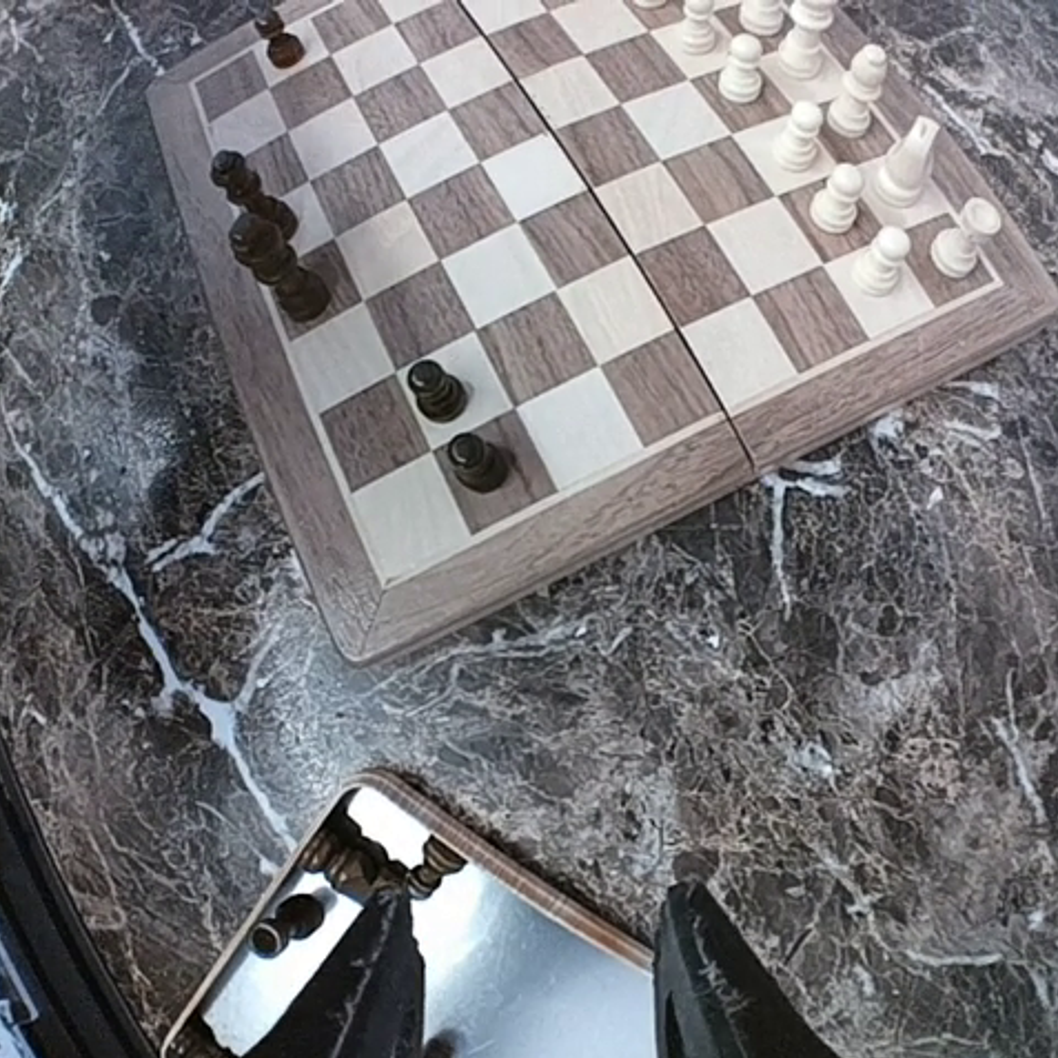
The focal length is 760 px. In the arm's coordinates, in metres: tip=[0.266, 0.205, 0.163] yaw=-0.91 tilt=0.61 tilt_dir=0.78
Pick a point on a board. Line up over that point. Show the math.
Board: pixel (540, 209)
Where the gripper would land: (581, 761)
Error right in the picture: about -0.009 m
Error up in the picture: about 0.187 m
Picture right, in the arm's axes = (cos(yaw), sin(yaw)) = (cos(-0.91), sin(-0.91)) = (0.614, -0.790)
Picture up, in the arm's axes = (-sin(yaw), cos(yaw)) = (0.790, 0.614)
Move = error right * picture right + error up * picture up = -0.009 * (0.614, -0.790) + 0.187 * (0.790, 0.614) = (0.142, 0.122) m
Goal = tip + move = (0.266, 0.205) + (0.142, 0.122) = (0.408, 0.327) m
Length of the move = sqrt(0.142^2 + 0.122^2) = 0.187 m
Already lined up (within 0.02 m)? 0.187 >= 0.02, so no
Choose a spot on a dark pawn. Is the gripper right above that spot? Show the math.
Dark pawn: pixel (440, 398)
Where the gripper would land: (581, 761)
Error right in the picture: about -0.039 m
Error up in the picture: about 0.114 m
Picture right, in the arm's axes = (cos(yaw), sin(yaw)) = (cos(-0.91), sin(-0.91)) = (0.614, -0.790)
Picture up, in the arm's axes = (-sin(yaw), cos(yaw)) = (0.790, 0.614)
Move = error right * picture right + error up * picture up = -0.039 * (0.614, -0.790) + 0.114 * (0.790, 0.614) = (0.066, 0.101) m
Goal = tip + move = (0.266, 0.205) + (0.066, 0.101) = (0.332, 0.306) m
Length of the move = sqrt(0.066^2 + 0.101^2) = 0.121 m
Lined up (within 0.02 m)? 0.121 >= 0.02, so no
